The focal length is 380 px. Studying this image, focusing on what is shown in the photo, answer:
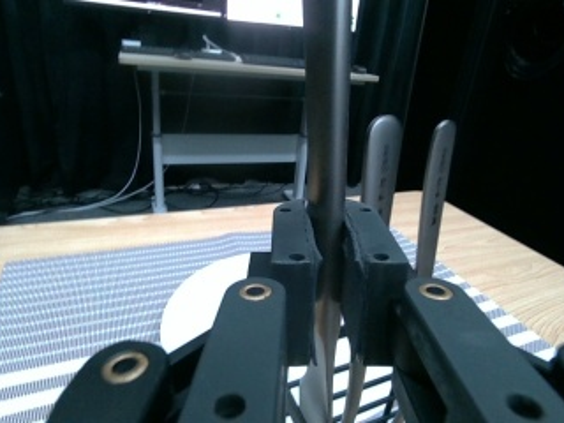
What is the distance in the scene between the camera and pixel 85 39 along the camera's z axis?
5.543ft

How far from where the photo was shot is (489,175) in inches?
56.51

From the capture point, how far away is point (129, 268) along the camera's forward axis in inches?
15.12

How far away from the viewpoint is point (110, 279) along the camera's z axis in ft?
1.200

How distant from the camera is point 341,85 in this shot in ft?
0.279

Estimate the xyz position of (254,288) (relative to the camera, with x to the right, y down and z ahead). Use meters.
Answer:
(-0.005, 0.015, 0.073)

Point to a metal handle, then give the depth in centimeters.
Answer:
[328,133], 8.9 centimeters

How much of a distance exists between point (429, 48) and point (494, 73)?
0.247 metres

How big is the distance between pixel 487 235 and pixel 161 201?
1549 mm

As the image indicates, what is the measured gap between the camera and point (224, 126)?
2.014 meters

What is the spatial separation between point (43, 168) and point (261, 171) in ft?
3.735

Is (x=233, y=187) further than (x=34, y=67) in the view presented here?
Yes

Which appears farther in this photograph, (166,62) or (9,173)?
(9,173)

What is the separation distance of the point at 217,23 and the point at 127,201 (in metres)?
0.960

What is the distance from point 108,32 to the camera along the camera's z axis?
170.3cm

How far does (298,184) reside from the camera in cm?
205.6

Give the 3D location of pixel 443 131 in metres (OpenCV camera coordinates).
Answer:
(0.057, -0.029, 0.135)

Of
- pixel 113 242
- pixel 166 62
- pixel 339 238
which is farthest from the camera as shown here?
pixel 166 62
